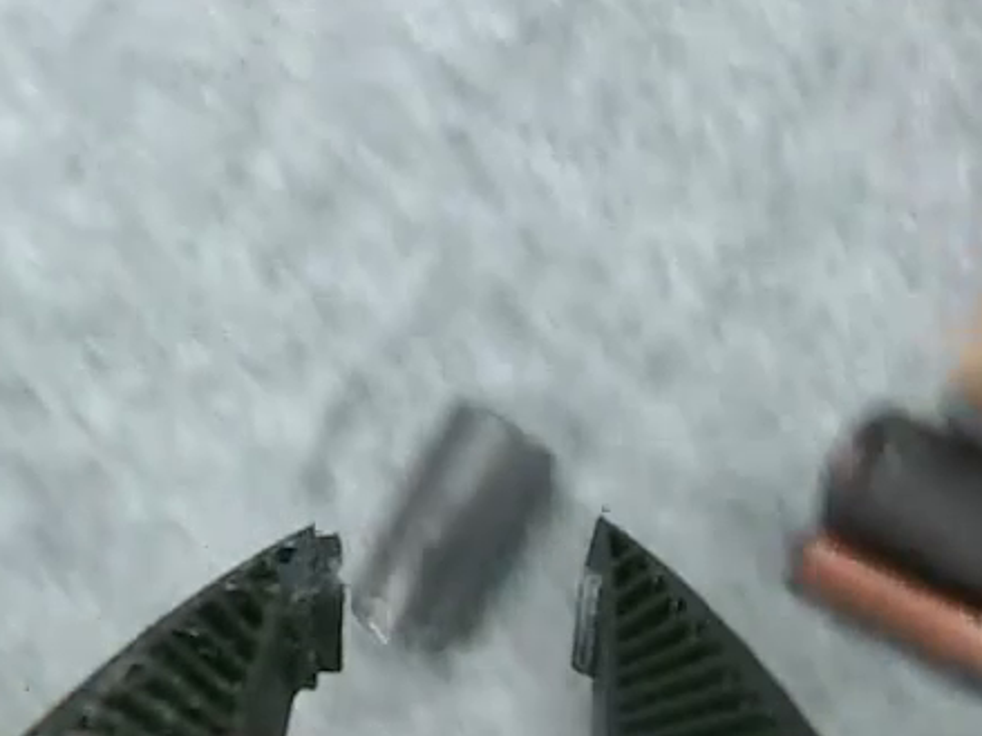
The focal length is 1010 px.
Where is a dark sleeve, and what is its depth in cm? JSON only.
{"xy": [468, 488], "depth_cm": 14.5}
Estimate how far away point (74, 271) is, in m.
0.152
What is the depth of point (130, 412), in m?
0.154
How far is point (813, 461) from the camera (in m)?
0.150
